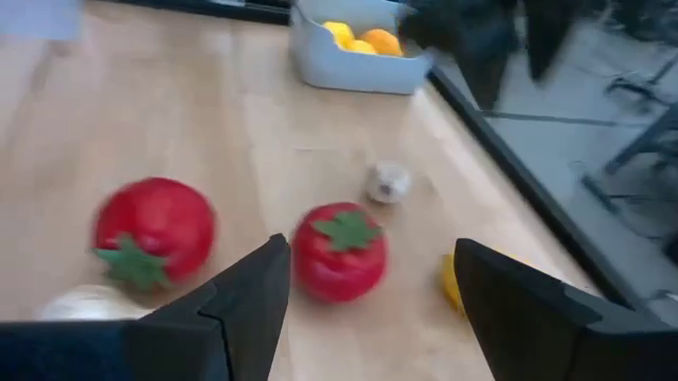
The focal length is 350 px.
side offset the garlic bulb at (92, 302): left 0.14 m
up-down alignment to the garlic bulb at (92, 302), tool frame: down 0.06 m
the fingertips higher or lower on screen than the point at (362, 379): higher
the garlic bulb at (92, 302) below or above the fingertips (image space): below
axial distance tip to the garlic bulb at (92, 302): 0.05 m
